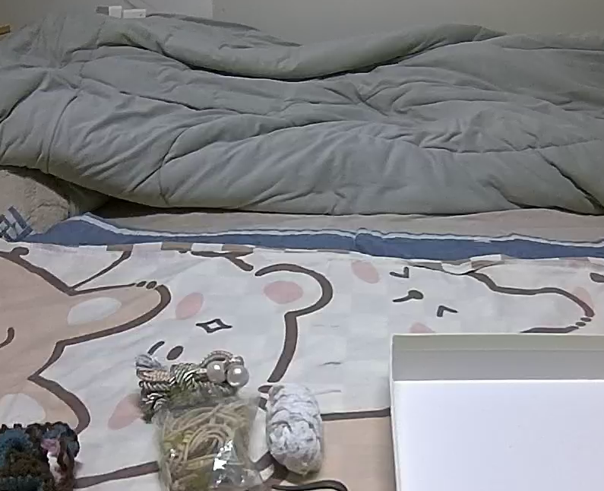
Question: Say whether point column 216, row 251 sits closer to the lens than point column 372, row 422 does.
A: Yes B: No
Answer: B: No

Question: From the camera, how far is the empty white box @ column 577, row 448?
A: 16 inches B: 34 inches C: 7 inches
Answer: A: 16 inches

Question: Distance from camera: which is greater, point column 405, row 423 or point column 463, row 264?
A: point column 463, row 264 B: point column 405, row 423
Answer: A: point column 463, row 264

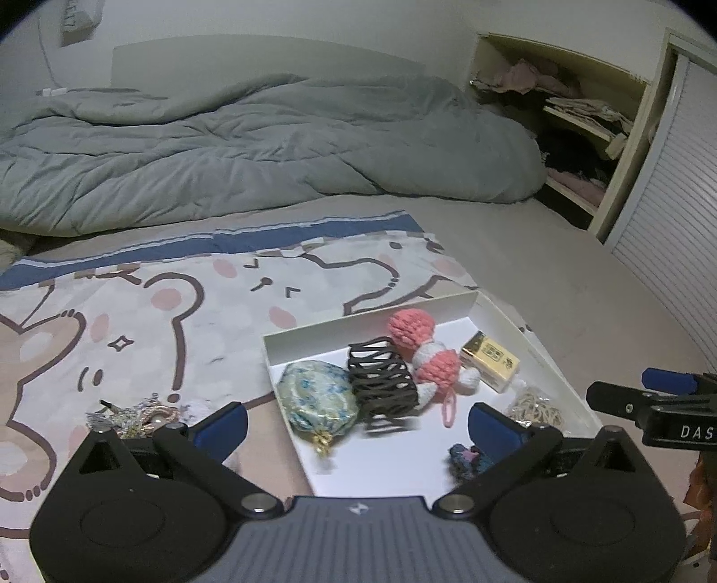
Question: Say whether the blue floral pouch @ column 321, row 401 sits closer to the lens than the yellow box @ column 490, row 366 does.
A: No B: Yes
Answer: B: Yes

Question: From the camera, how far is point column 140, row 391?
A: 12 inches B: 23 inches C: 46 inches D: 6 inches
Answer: A: 12 inches

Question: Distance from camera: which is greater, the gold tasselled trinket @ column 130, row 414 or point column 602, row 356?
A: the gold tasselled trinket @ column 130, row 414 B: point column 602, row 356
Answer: B: point column 602, row 356

